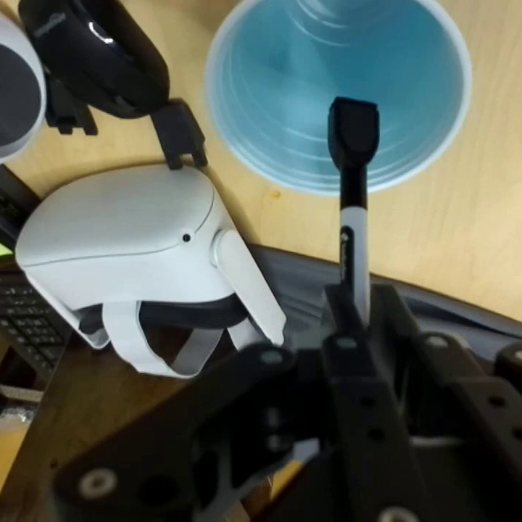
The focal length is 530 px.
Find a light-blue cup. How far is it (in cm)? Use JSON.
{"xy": [301, 51], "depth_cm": 25.5}
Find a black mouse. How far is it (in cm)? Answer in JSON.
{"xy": [98, 51], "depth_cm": 29.1}
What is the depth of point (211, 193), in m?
0.367
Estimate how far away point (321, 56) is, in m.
0.258
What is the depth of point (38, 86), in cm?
32.9
